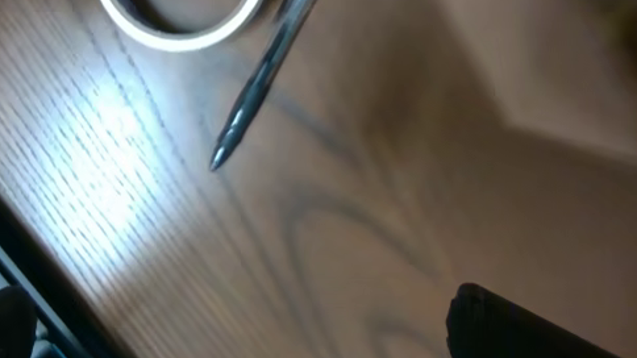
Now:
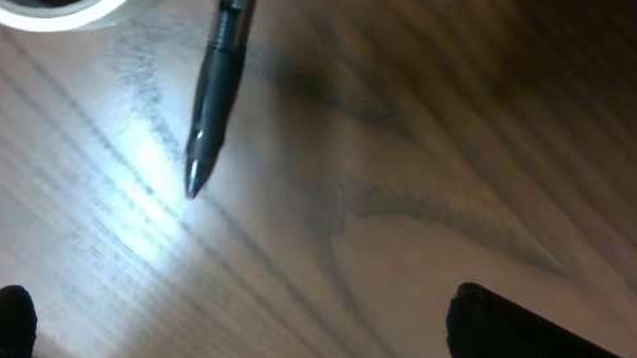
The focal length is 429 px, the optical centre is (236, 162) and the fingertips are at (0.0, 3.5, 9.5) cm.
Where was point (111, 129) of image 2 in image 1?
[168, 115]
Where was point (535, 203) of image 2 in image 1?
[422, 225]
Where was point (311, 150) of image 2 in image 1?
[296, 159]
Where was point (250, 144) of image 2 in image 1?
[258, 146]
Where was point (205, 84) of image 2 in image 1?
[242, 103]
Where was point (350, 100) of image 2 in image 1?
[326, 133]
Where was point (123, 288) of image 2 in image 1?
[141, 226]
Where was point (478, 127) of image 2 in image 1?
[399, 168]
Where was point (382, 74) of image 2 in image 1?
[348, 121]
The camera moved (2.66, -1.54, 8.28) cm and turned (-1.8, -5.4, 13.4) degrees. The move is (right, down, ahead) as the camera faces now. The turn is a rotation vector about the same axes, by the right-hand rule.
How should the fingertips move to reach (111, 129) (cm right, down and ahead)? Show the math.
In image 1: (168, 115)
Lens distortion: small
With the camera's turn undone = (168, 115) rotated by (1.8, 5.4, -13.4) degrees = (198, 114)
Parallax in x = 198 − 111 = 87 px
Pixels from centre = 198 − 236 = -38 px
Depth = (focal length × move right − pixels from centre × move ahead) ÷ parallax = (429 × 2.66 − (-38) × 8.28) ÷ 87 = (1141.14 − (-314.64)) ÷ 87 = 1455.78 ÷ 87 = 16.7 cm
Right of the camera = (x − centre x) × depth ÷ focal length = (111 − 236) × 16.7 ÷ 429 = -4.9 cm
Down from the camera = (y − centre y) × depth ÷ focal length = (129 − 162) × 16.7 ÷ 429 = -1.3 cm
Offset = (right, down, depth) − fingertips = (-4.9, -1.3, 16.7) − (0.0, 3.5, 9.5) = (-4.9, -4.8, 7.2) cm
Between the fingers? no
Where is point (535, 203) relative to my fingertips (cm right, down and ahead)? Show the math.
In image 1: (422, 225)
Lens distortion: small
With the camera's turn undone = (422, 225) rotated by (1.8, 5.4, -13.4) degrees = (480, 162)
Parallax in x = 480 − 535 = -55 px
Pixels from centre = 480 − 236 = 244 px
Depth = (focal length × move right − pixels from centre × move ahead) ÷ parallax = (429 × 2.66 − 244 × 8.28) ÷ (-55) = (1141.14 − 2020.32) ÷ (-55) = -879.18 ÷ (-55) = 16.0 cm
Right of the camera ≈ 11.3 cm
Down from the camera ≈ 1.5 cm
Offset = (right, down, depth) − fingertips = (11.3, 1.5, 16.0) − (0.0, 3.5, 9.5) = (11.3, -2.0, 6.5) cm
Between the fingers? no
